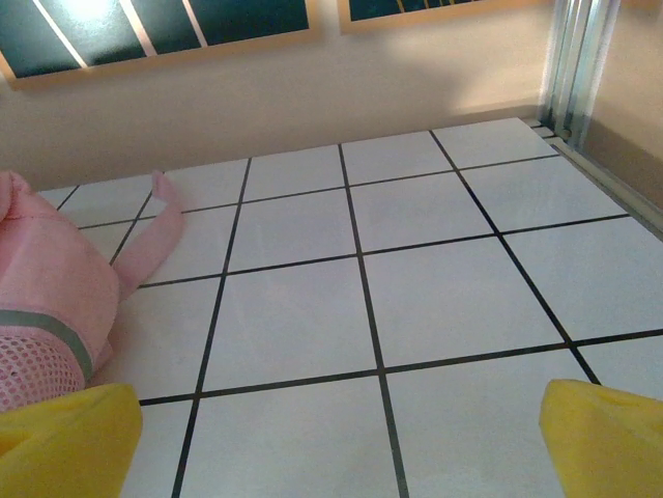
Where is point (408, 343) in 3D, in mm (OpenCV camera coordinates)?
(43, 50, 228)

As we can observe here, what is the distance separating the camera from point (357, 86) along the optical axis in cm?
44.7

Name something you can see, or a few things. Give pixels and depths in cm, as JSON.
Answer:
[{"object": "bag", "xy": [42, 280], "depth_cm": 20.1}]

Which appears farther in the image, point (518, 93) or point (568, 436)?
point (518, 93)

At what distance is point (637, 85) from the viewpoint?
37.1 centimetres

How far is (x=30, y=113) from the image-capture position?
44.1 cm

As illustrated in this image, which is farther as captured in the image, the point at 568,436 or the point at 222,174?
the point at 222,174

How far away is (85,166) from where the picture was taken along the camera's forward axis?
477mm

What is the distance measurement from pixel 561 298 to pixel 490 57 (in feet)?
1.030

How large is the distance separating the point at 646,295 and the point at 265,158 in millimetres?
358

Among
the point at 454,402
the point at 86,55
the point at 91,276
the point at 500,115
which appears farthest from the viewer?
the point at 500,115

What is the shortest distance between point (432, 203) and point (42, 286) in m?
0.269

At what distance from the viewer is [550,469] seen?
16.8cm

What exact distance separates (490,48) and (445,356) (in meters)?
0.366

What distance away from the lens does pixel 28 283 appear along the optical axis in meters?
0.194

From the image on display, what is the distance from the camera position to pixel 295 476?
18.0 centimetres

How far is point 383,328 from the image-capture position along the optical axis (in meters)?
0.240

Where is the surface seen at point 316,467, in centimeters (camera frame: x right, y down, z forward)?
(-0.7, 9.6, 18.2)
